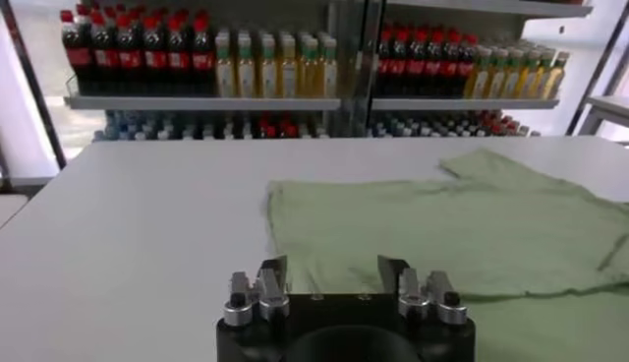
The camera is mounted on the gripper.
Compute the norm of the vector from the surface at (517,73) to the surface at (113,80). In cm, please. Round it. 148
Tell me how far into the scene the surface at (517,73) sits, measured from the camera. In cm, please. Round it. 129
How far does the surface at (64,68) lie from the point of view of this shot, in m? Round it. 1.46
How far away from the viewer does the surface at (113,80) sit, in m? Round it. 1.02
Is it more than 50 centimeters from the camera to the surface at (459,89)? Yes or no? Yes.
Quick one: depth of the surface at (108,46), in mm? 965
